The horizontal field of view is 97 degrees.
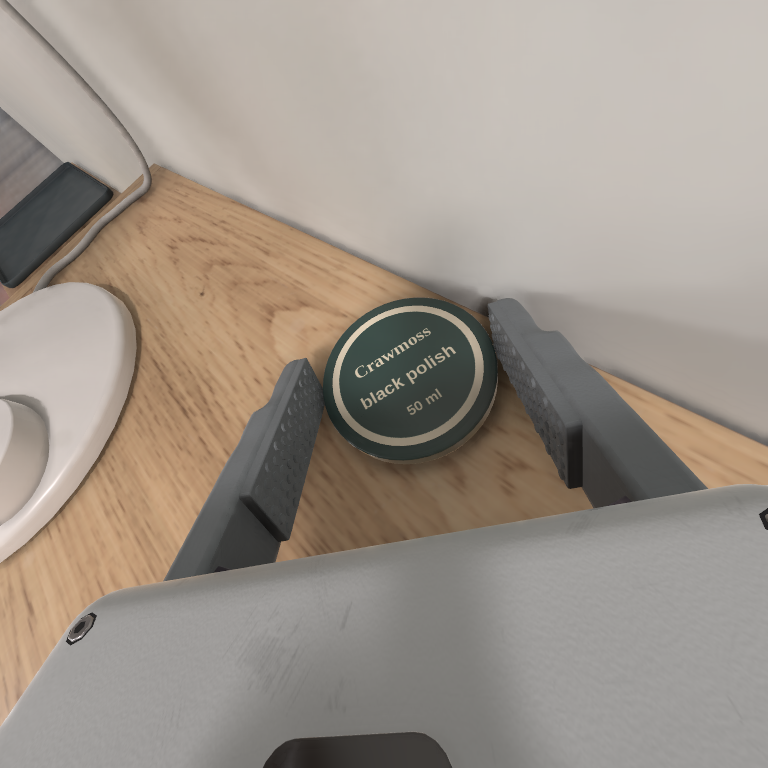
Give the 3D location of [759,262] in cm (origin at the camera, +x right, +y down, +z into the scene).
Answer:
(8.1, -2.6, 7.3)

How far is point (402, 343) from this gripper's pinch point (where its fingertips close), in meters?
0.003

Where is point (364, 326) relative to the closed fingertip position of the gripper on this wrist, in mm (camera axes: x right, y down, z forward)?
(-16, -11, 10)

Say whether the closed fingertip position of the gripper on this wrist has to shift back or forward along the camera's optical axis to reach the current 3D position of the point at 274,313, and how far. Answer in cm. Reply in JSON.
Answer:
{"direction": "forward", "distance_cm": 5.8}

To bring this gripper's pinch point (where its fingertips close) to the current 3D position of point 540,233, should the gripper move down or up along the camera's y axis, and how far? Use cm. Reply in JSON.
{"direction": "up", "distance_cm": 3.1}

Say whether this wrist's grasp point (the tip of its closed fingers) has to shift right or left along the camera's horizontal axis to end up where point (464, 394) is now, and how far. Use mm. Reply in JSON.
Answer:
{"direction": "right", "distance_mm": 24}

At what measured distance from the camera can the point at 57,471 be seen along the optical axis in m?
0.181

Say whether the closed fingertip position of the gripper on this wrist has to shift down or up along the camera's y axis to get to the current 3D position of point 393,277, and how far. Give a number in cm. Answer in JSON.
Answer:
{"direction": "up", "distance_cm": 4.4}

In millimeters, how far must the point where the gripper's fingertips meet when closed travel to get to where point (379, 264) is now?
75

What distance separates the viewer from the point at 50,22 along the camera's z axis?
223 mm

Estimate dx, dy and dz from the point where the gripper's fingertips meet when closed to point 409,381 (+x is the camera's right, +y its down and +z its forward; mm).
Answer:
(4, 14, -8)

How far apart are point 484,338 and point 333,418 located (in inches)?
2.75

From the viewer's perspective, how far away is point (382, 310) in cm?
15.6

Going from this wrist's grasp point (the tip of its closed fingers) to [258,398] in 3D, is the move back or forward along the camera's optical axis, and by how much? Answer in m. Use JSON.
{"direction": "forward", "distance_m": 0.035}

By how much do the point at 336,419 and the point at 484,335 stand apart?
0.069 metres

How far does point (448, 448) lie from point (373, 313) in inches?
2.81

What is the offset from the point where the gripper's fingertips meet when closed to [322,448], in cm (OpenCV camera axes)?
(-3.5, 4.5, 1.2)

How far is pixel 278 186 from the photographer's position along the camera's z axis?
7.87 inches

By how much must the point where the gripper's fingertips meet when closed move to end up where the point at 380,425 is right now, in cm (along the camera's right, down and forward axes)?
(-0.8, 3.2, -1.2)

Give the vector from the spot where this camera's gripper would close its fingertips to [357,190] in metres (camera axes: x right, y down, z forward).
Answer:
(-0.018, -0.071, 0.005)
